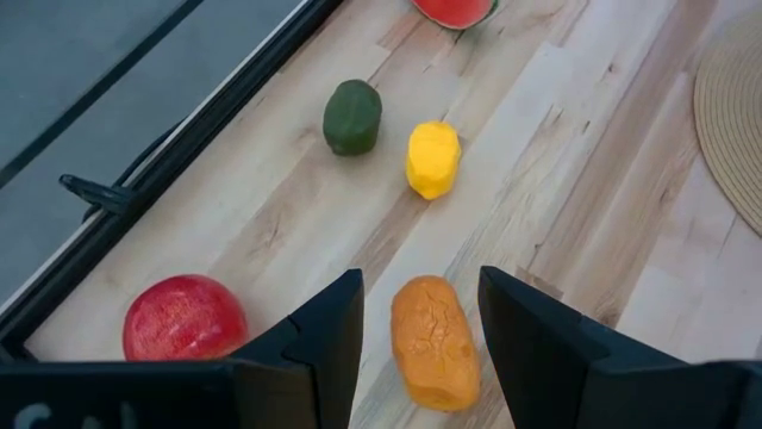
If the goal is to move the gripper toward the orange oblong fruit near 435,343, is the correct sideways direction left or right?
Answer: Right
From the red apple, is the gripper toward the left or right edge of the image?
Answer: Right
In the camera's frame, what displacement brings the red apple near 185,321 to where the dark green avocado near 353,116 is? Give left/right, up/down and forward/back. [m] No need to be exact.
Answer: Right: 0.11 metres; up: 0.16 metres; forward: 0.08 metres
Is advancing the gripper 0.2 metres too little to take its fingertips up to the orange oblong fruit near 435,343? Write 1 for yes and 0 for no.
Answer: 0
